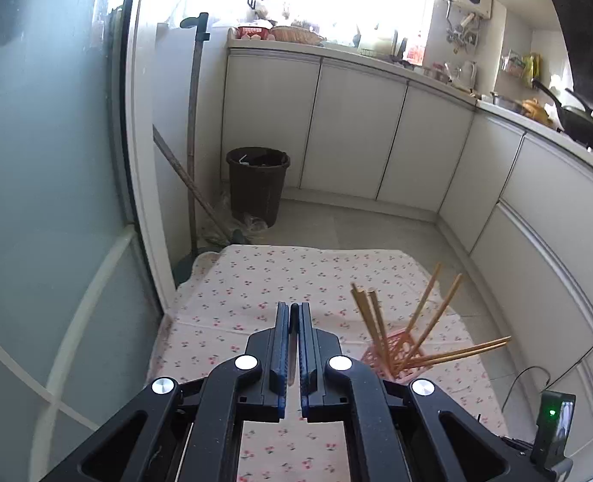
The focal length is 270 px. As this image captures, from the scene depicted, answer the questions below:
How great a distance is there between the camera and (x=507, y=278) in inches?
31.61

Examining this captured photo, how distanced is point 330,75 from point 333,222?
0.694 metres

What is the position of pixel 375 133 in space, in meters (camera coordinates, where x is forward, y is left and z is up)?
(1.128, -0.368, 0.500)

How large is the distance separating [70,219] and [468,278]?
139.4 cm

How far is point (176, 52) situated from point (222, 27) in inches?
16.58

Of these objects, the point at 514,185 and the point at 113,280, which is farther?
the point at 514,185

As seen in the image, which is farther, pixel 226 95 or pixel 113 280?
pixel 226 95

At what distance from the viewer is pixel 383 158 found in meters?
1.203

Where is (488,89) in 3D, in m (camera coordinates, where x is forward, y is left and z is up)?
(1.135, -1.209, 0.960)

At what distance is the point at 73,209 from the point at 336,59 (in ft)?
3.647

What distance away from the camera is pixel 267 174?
0.964 metres

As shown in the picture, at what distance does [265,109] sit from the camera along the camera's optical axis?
106.8 centimetres

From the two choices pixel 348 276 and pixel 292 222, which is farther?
pixel 292 222

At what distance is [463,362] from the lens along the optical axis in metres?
0.423

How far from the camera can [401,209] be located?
4.556 ft

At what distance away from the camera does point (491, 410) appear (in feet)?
1.066

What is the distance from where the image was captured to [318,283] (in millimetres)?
549

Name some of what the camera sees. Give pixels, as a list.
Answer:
- pink holder (398, 355)
- black chopstick (294, 315)
